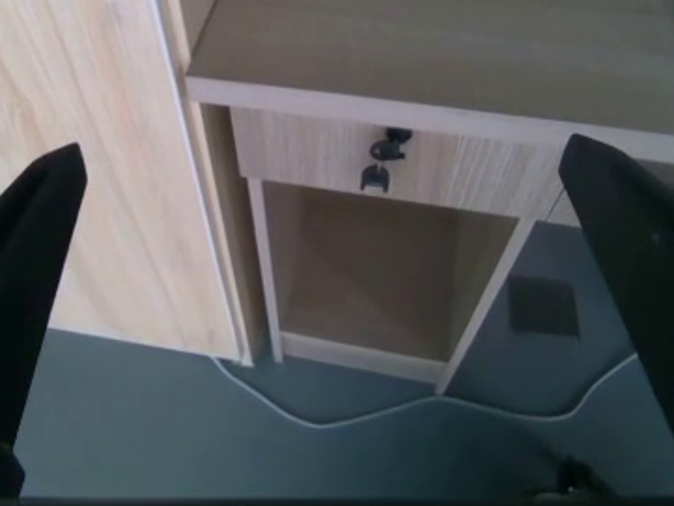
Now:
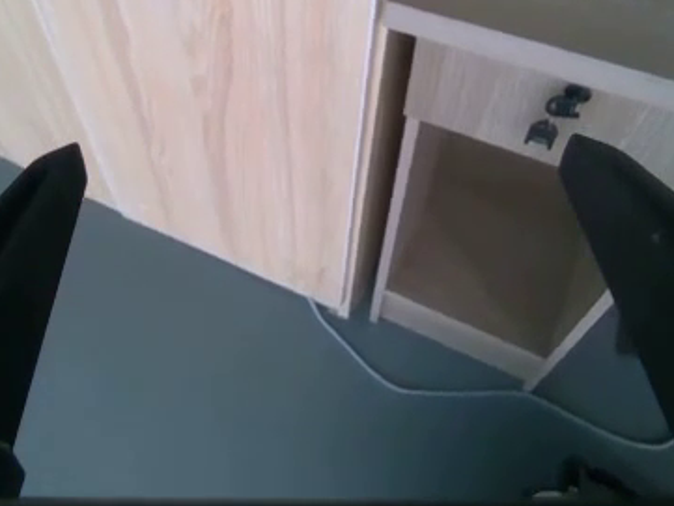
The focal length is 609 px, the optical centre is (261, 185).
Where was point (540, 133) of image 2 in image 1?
[372, 177]
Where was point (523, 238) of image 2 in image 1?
[404, 245]
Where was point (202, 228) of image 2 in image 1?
[78, 314]
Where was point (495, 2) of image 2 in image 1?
[297, 58]
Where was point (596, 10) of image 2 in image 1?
[397, 47]
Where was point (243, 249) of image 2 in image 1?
[127, 326]
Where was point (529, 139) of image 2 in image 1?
[364, 184]
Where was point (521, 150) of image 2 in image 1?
[364, 193]
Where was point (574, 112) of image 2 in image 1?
[399, 154]
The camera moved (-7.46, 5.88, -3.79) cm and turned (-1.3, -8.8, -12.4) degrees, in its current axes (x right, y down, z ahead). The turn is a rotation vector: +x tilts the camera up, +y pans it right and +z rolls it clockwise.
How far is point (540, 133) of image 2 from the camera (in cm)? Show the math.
Match in image 1: (372, 177)
Lens distortion: small
Without the rotation = (372, 177) rotated by (1.3, 8.8, 12.4) degrees = (472, 198)
Disparity in x = 472 − 540 = -68 px
Pixels from centre = 472 − 261 = 211 px
Depth = (focal length × move right − pixels from centre × move ahead) / disparity = (609 × (-7.46) − 211 × (-3.79)) / (-68) = (-4543.14 − (-799.69)) / (-68) = -3743.45 / (-68) = 55.1 cm
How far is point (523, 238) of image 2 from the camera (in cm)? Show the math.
Match in image 1: (404, 245)
Lens distortion: small
Without the rotation = (404, 245) rotated by (1.3, 8.8, 12.4) degrees = (490, 275)
Disparity in y = 275 − 238 = 37 px
Pixels from centre = 275 − 185 = 90 px
Depth = (focal length × move down − pixels from centre × move ahead) / disparity = (609 × 5.88 − 90 × (-3.79)) / 37 = (3580.92 − (-341.1)) / 37 = 3922.02 / 37 = 106.0 cm
